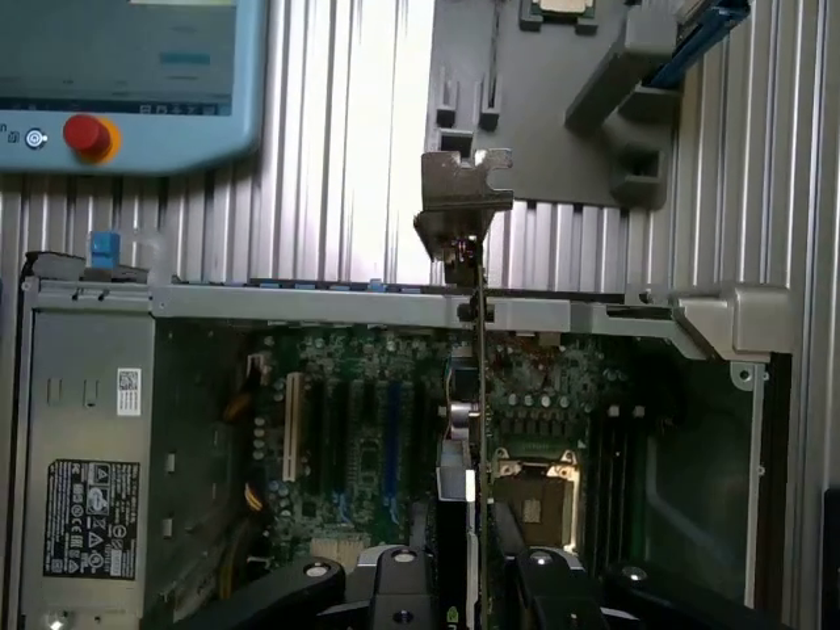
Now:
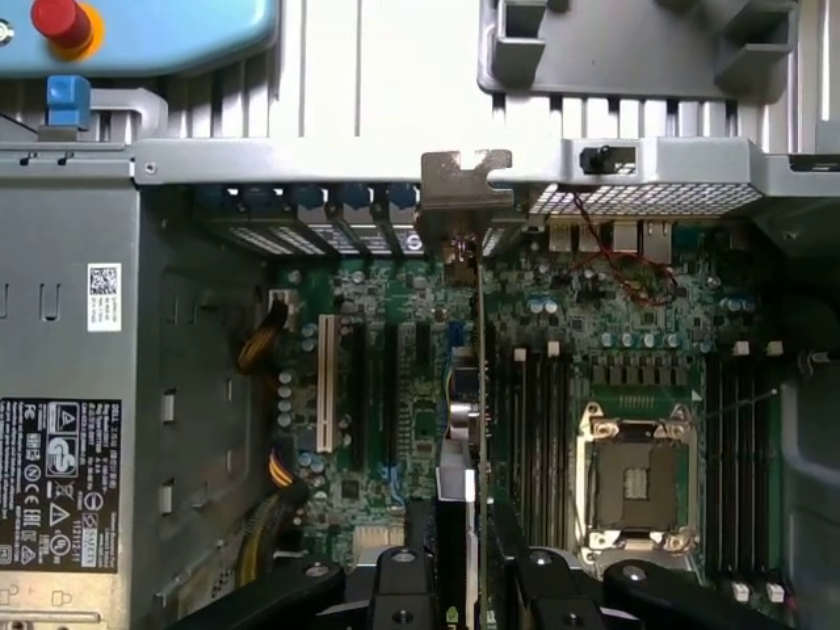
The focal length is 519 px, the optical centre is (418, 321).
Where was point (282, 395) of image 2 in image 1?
[257, 435]
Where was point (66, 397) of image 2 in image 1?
[101, 459]
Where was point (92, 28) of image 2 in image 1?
[111, 139]
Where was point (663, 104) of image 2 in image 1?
[570, 207]
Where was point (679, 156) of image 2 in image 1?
[523, 312]
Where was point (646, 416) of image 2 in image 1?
[541, 459]
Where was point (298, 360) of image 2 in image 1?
[270, 407]
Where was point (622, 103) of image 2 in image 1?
[538, 205]
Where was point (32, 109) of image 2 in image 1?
[55, 193]
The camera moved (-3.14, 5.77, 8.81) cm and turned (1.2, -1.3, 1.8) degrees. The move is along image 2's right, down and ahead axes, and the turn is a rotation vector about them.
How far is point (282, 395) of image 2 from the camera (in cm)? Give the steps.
In image 1: (257, 435)
Lens distortion: small
With the camera's turn undone = (257, 435) rotated by (-1.2, 1.3, -1.8) degrees = (273, 450)
Disparity in y = 450 - 395 = 55 px
Pixels from centre = 450 - 321 = 129 px
Depth = (focal length · move down - pixels from centre · move ahead) / disparity = (519 · 5.77 - 129 · 8.81) / 55 = (2994.63 - 1136.49) / 55 = 1858.14 / 55 = 33.8 cm
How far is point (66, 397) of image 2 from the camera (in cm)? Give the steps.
In image 1: (101, 459)
Lens distortion: small
With the camera's turn undone = (101, 459) rotated by (-1.2, 1.3, -1.8) degrees = (120, 478)
Disparity in y = 478 - 397 = 81 px
Pixels from centre = 478 - 321 = 157 px
Depth = (focal length · move down - pixels from centre · move ahead) / disparity = (519 · 5.77 - 157 · 8.81) / 81 = (2994.63 - 1383.17) / 81 = 1611.46 / 81 = 19.9 cm
